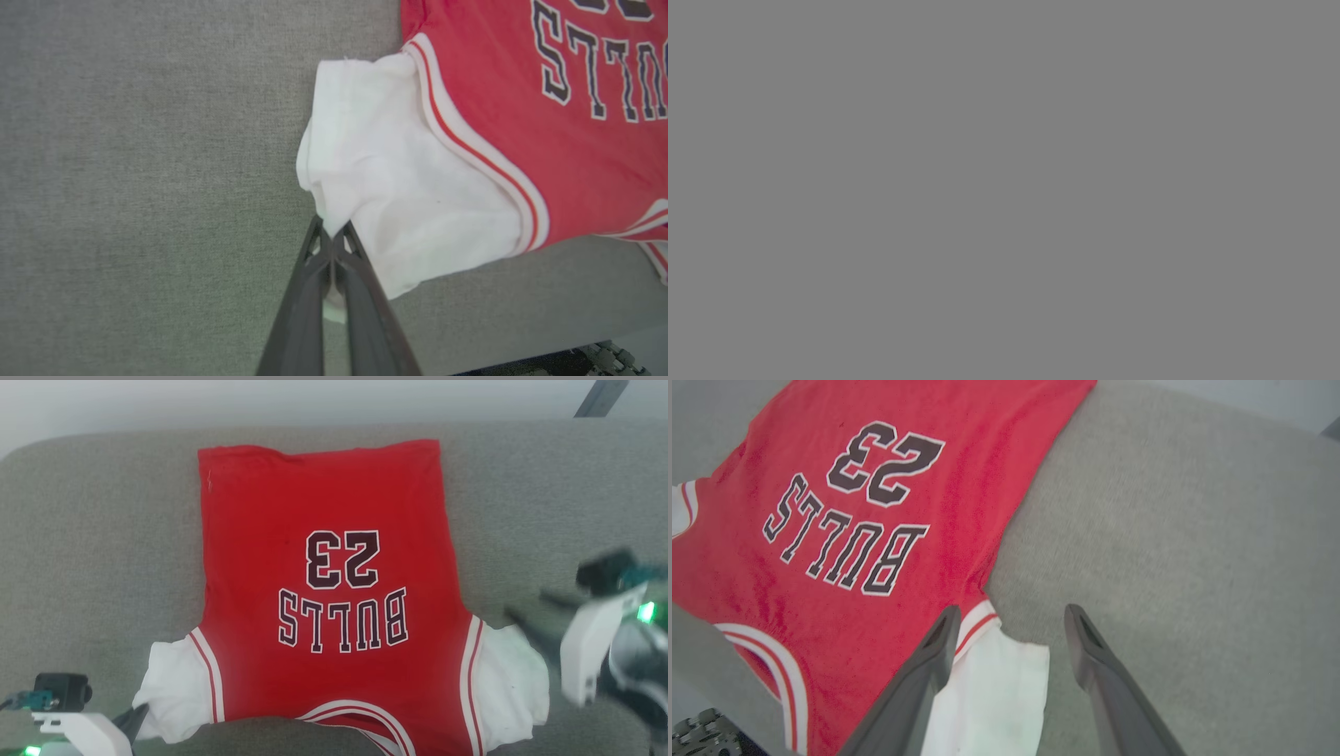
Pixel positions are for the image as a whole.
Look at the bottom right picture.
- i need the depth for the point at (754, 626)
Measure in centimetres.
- 20.6 centimetres
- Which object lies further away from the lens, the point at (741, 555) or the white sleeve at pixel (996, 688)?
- the point at (741, 555)
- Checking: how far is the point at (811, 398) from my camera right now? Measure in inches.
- 10.9 inches
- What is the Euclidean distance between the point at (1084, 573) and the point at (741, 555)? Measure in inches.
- 12.1 inches
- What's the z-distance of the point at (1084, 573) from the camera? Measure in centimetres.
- 20.0 centimetres
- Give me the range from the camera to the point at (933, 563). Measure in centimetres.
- 20.5 centimetres
